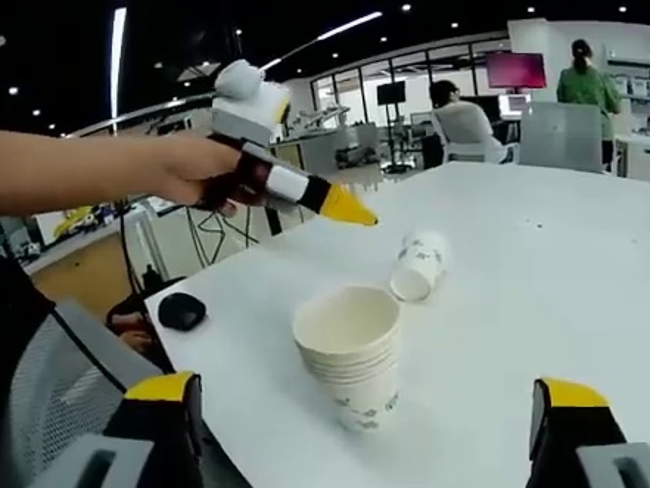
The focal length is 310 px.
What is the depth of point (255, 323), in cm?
38.7
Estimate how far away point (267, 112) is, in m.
0.256
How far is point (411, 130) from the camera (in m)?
4.930
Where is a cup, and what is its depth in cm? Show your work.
Pixel: (423, 257)
Edge pixels: (409, 299), (431, 232)
Size in pixels = √((431 − 409)² + (299 − 232)²) = 71 px
Actual size ≈ 9.6 cm
Depth = focal length × actual size / size in pixels = 310 × 9.6 / 71 = 41.9 cm
